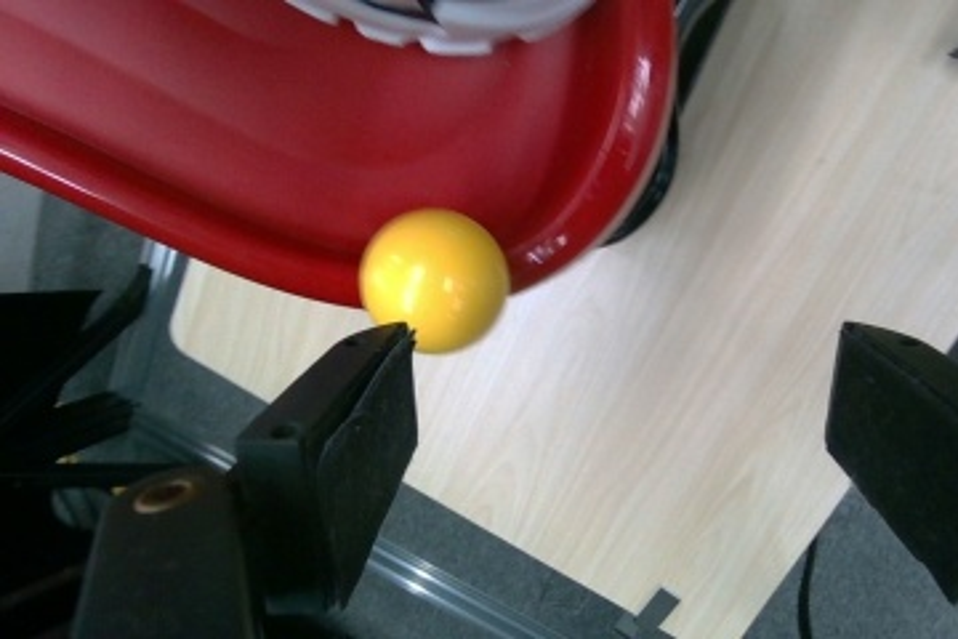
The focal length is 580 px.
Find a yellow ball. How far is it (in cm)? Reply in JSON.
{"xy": [435, 278], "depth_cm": 11.6}
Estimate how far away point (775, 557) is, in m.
0.478
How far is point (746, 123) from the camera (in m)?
0.418
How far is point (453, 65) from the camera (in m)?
0.154
